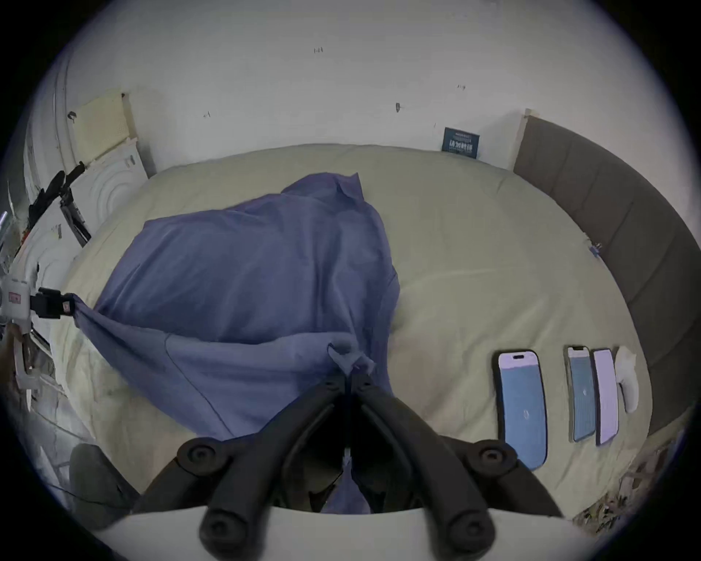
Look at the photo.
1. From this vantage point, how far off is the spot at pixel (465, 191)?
446 mm
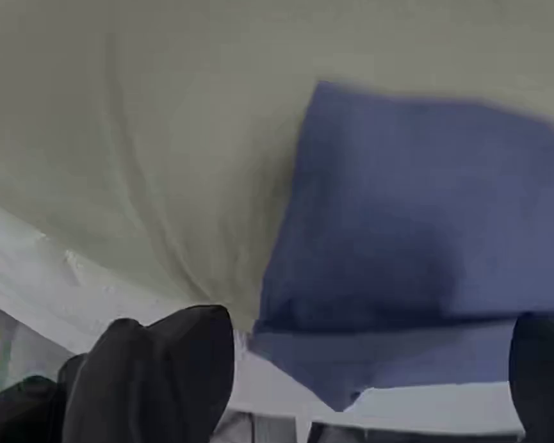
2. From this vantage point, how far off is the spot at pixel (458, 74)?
214 mm
